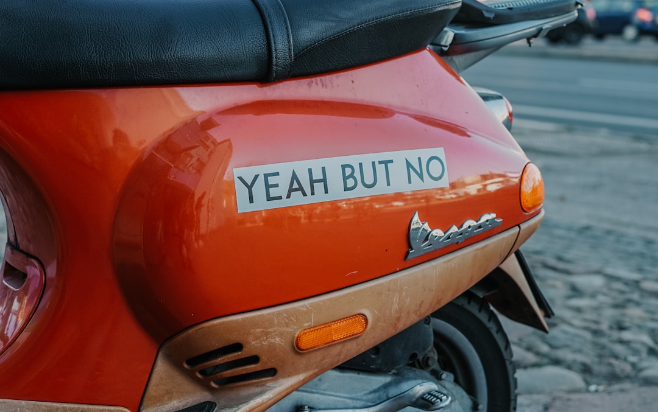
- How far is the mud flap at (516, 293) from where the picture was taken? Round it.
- Its depth is about 170 centimetres.
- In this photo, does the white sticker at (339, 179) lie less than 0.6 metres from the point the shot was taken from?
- nope
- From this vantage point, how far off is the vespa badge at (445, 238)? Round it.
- That's 144 centimetres.
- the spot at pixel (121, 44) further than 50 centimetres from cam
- yep
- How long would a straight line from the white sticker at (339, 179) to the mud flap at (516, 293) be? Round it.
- Estimated: 48 centimetres.
